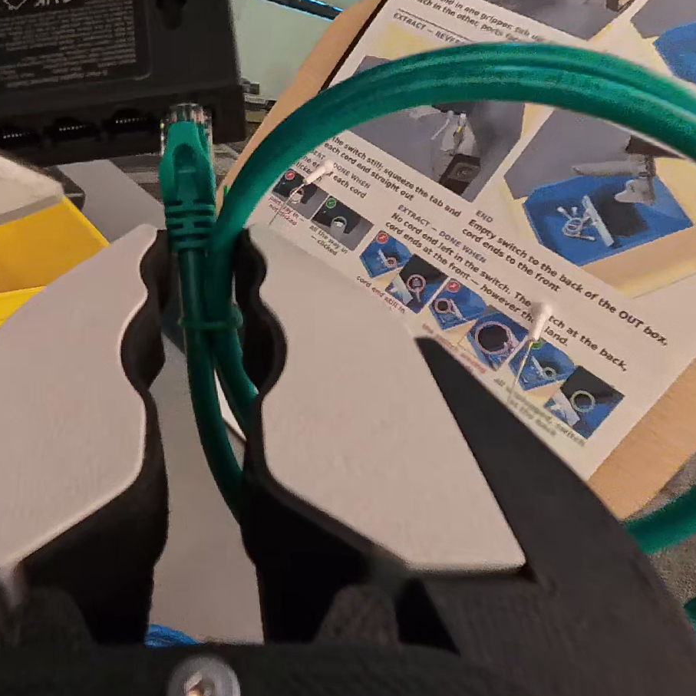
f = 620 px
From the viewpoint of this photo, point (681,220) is 38.3cm away.
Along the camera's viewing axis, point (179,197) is 12.6cm out.
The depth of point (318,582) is 7.6cm.
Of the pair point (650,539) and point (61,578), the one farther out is point (650,539).
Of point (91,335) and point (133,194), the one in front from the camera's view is point (91,335).
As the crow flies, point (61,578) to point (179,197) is 8.4cm.
